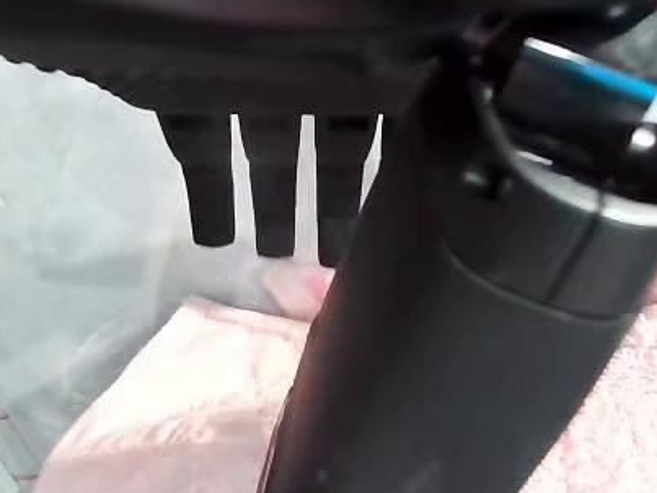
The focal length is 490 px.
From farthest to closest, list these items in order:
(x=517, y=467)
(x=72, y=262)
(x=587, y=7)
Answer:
1. (x=72, y=262)
2. (x=517, y=467)
3. (x=587, y=7)

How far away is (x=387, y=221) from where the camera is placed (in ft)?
0.21

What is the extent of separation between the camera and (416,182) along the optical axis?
0.06 m

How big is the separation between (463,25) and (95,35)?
3.8cm

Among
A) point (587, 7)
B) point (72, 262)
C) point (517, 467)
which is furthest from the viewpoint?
point (72, 262)

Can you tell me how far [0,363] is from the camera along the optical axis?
13.61 inches

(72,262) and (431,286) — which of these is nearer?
(431,286)

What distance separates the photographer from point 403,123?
0.204 feet

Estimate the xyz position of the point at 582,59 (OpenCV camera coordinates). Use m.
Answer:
(0.025, -0.018, 0.048)

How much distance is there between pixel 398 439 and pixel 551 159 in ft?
0.14

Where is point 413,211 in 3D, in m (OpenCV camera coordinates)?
(0.010, -0.004, 0.059)

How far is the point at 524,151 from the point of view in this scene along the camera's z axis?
0.05 metres

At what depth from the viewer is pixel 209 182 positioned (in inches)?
5.82

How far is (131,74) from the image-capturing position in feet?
0.21

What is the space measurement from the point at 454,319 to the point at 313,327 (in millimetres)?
32

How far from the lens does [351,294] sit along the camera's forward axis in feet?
0.23

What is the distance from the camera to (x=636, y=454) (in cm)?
11.2

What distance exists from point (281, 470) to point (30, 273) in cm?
27.2

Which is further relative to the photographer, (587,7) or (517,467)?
(517,467)

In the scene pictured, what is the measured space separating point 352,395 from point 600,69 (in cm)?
5.0

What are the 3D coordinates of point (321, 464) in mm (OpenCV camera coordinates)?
(-1, 34, 78)

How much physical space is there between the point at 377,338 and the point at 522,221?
0.03 metres

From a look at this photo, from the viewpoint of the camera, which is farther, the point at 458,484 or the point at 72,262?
the point at 72,262
